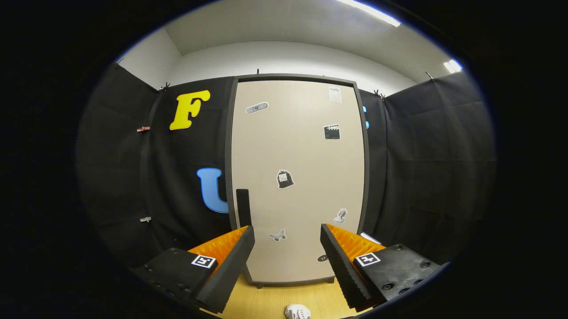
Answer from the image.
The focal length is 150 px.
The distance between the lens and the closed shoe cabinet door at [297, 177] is thirty-five centimetres.
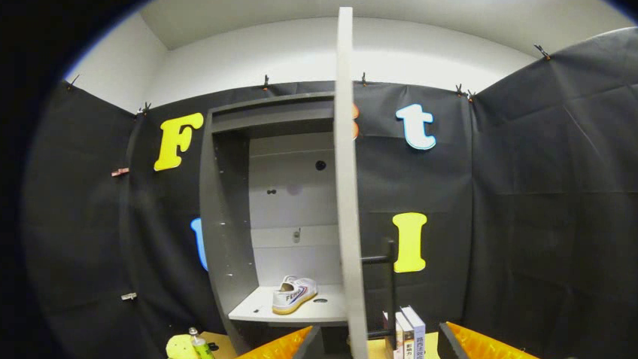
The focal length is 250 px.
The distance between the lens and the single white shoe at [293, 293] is fifty-eight centimetres.
